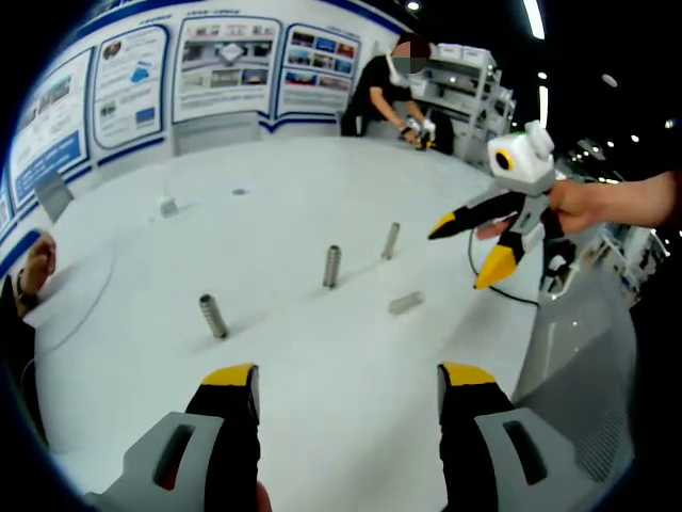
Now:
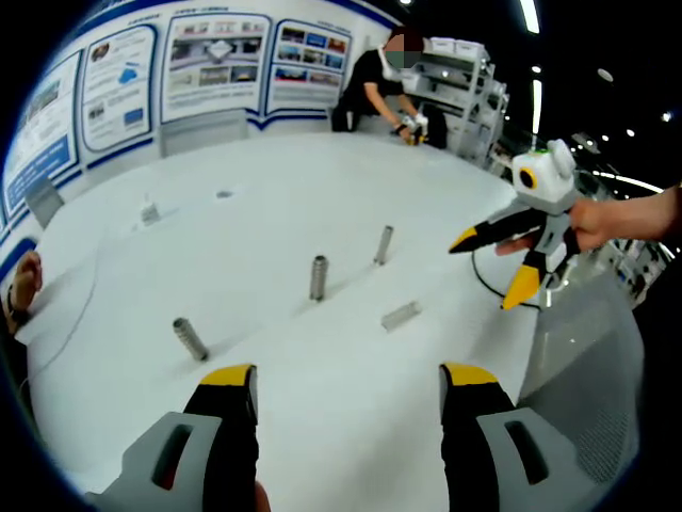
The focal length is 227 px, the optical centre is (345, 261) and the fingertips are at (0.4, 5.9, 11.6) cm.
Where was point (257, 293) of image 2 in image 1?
[274, 280]
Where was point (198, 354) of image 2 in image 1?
[219, 332]
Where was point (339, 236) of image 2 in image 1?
[348, 231]
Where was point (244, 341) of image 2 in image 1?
[262, 322]
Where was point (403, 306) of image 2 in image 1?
[408, 295]
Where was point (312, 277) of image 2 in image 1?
[326, 265]
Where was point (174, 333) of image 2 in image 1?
[199, 308]
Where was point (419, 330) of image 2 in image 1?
[423, 319]
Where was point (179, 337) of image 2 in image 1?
[204, 312]
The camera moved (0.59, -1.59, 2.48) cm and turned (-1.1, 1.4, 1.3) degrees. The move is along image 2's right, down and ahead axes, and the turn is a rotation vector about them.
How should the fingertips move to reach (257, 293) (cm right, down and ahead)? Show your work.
Same point in image 1: (274, 280)
Lens distortion: small
Corrected for the turn = (274, 280) rotated by (1.1, -1.4, -1.3) degrees = (268, 277)
Parallax in y = 277 - 293 = -16 px
Pixels from centre = 277 - 261 = 16 px
Depth = (focal length * move down - pixels from centre * move ahead) / parallax = (227 * (-1.59) - 16 * 2.48) / (-16) = (-360.93 - 39.68) / (-16) = -400.61 / (-16) = 25.0 cm
Right of the camera: about -10.3 cm
Down from the camera: about 3.8 cm
Offset = (right, down, depth) - fingertips = (-10.3, 3.8, 25.0) - (0.4, 5.9, 11.6) = (-10.7, -2.1, 13.4) cm
If I closed now, would that point be between the fingertips? no
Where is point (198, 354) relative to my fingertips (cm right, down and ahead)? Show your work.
Same point in image 1: (219, 332)
Lens distortion: too large to triangulate
Estimated depth: about 16.0 cm
Right of the camera: about -13.1 cm
Down from the camera: about 8.4 cm
Offset = (right, down, depth) - fingertips = (-13.1, 8.4, 16.0) - (0.4, 5.9, 11.6) = (-13.5, 2.5, 4.4) cm
If I closed now, would that point be between the fingertips? no
